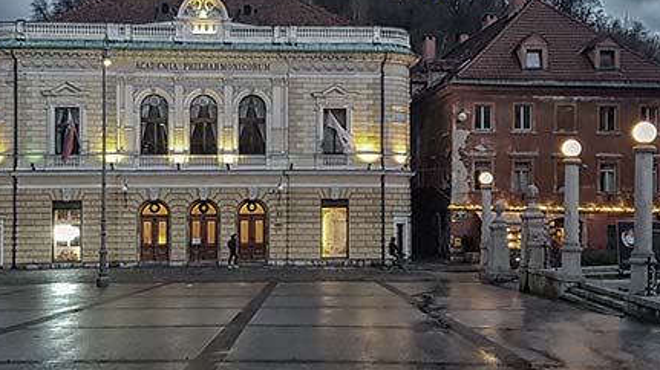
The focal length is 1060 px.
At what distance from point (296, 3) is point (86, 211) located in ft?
52.5

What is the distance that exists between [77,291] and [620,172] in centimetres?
3030

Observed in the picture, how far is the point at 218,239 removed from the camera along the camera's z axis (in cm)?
5155

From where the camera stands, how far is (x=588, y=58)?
2169 inches

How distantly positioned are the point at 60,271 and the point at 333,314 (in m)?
25.5

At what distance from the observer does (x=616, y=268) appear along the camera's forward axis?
3472 centimetres

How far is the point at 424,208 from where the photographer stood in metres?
61.3

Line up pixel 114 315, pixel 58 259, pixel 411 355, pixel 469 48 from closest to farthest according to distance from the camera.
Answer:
pixel 411 355
pixel 114 315
pixel 58 259
pixel 469 48

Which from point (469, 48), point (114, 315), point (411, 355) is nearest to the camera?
point (411, 355)

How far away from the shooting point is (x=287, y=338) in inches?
754

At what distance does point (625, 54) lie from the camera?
55.8 meters

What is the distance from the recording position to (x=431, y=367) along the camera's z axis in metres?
15.3

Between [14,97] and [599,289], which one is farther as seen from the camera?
[14,97]

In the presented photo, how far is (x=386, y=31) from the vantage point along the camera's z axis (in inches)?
2081

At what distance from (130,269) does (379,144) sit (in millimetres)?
13468

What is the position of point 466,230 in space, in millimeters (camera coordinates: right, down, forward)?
(6776, 2234, 53220)

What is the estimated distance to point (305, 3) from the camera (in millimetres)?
56793

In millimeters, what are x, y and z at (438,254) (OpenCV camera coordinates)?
(5899, 3770, 58131)

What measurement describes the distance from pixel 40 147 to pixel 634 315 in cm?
3446

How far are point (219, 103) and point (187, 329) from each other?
31811 millimetres

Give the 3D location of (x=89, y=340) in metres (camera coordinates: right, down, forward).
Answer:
(-4.27, 2.76, 18.91)

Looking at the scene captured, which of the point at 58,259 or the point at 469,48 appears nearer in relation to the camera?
the point at 58,259
